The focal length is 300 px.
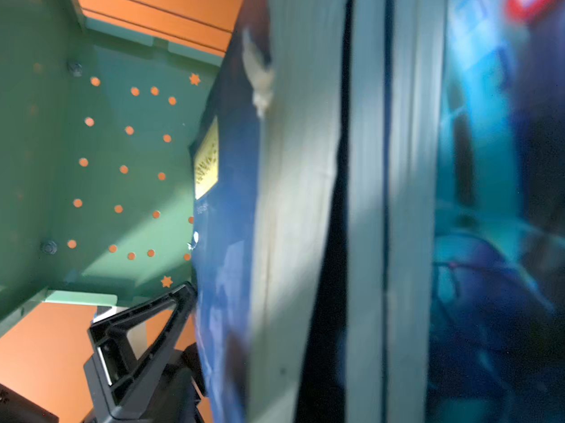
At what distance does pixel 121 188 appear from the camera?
231 millimetres

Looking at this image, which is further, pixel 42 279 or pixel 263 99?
pixel 42 279

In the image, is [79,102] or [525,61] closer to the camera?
[525,61]

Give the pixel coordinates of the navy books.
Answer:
(230, 230)

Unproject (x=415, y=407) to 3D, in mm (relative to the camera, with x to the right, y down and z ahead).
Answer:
(30, 43, 78)

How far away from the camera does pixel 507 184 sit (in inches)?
2.78

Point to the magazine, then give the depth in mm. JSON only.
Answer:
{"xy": [511, 230], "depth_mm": 68}

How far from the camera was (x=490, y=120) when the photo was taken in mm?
75

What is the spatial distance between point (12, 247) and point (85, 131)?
4.01 inches

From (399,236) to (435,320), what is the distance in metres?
0.020

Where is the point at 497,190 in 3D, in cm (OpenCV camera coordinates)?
(4.4, -0.4, 7.2)

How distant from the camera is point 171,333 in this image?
18.8cm

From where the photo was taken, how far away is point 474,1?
81 millimetres

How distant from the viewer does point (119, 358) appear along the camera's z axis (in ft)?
0.616

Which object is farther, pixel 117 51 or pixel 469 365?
pixel 117 51

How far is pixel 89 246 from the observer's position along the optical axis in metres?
0.221

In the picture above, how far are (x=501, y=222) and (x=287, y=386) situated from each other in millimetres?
53

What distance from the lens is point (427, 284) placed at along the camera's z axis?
81 millimetres

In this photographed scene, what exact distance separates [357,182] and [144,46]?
0.238 metres
